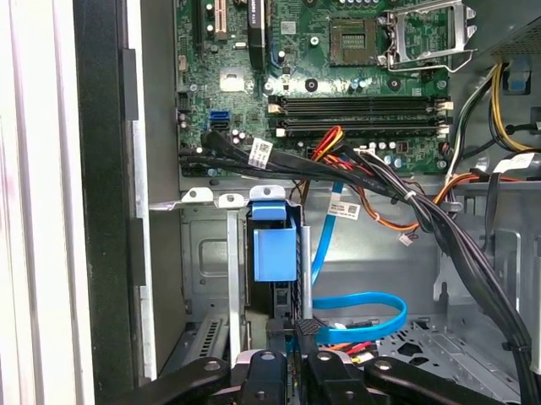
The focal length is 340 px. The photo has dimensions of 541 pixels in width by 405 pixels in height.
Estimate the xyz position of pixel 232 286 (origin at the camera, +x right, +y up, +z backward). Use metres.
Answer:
(-0.018, -0.040, -0.169)

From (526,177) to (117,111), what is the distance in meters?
0.253

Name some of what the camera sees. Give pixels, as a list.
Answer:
- blue data cable [363, 332]

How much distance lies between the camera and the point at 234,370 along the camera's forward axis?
11.2cm

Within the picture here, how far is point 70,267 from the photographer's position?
0.324m

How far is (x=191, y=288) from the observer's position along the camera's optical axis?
31.8cm

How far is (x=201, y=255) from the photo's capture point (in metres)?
0.318

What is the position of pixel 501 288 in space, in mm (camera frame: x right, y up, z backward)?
(144, -51, -205)

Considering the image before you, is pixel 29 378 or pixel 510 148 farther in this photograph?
pixel 29 378

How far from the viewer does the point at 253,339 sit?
173mm

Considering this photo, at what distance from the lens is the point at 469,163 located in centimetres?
31.3

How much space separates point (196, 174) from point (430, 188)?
0.213 metres

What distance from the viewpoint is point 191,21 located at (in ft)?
0.957

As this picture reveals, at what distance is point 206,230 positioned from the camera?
31.7cm

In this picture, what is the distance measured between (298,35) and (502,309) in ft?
0.856

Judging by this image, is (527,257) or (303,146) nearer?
(527,257)

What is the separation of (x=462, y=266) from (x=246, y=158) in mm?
157

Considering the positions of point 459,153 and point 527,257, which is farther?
point 459,153
